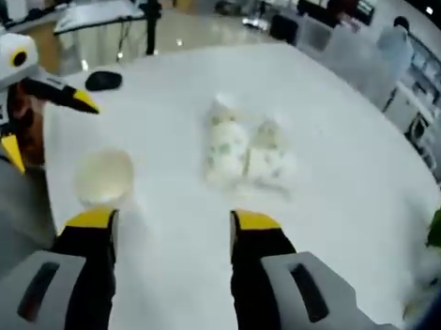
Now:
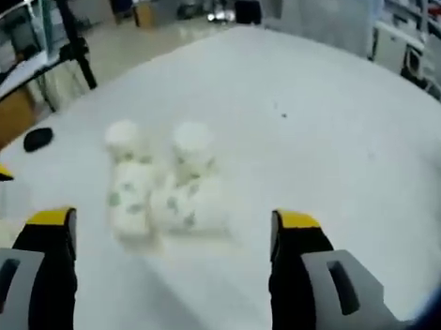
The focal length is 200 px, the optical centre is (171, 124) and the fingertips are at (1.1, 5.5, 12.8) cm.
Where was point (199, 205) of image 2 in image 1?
[284, 165]
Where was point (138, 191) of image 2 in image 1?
[242, 146]
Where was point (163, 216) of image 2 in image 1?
[259, 166]
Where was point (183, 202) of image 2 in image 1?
[276, 159]
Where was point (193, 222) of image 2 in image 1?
[277, 175]
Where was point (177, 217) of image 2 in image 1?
[268, 169]
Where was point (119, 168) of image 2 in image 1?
[226, 125]
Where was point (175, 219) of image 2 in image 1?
[266, 170]
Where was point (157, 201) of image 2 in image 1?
[255, 155]
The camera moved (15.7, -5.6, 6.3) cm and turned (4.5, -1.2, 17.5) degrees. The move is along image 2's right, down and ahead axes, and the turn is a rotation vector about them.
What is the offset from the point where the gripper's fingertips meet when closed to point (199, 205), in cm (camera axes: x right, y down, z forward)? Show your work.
In image 1: (284, 165)
Lens distortion: too large to triangulate
Depth by eye ≈ 18.6 cm
Right of the camera ≈ 2.8 cm
Down from the camera ≈ 8.1 cm
From the fingertips = (right, down, depth) - fingertips = (2.8, 8.1, 18.6) - (1.1, 5.5, 12.8) = (1.7, 2.6, 5.8) cm
Between the fingers? no
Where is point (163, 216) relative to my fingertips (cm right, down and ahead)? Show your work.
In image 1: (259, 166)
Lens distortion: too large to triangulate
Depth by eye ≈ 19.7 cm
Right of the camera ≈ -0.8 cm
Down from the camera ≈ 9.8 cm
From the fingertips = (right, down, depth) - fingertips = (-0.8, 9.8, 19.7) - (1.1, 5.5, 12.8) = (-1.9, 4.3, 6.9) cm
Between the fingers? no
